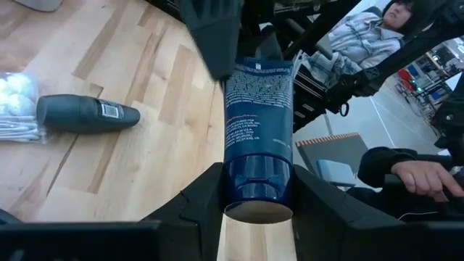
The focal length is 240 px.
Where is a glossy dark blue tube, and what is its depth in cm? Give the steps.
Location: (258, 88)
Opposite edges: (258, 59), (258, 222)
Apparent size = 222 - 59 = 163 px
Physical size: about 7.6 cm
Distance = focal length * physical size / apparent size = 240 * 7.6 / 163 = 11.2 cm
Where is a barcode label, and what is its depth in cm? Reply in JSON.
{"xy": [110, 112], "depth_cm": 29.6}
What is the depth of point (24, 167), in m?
0.242
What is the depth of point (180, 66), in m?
0.466
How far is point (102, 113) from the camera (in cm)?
28.5
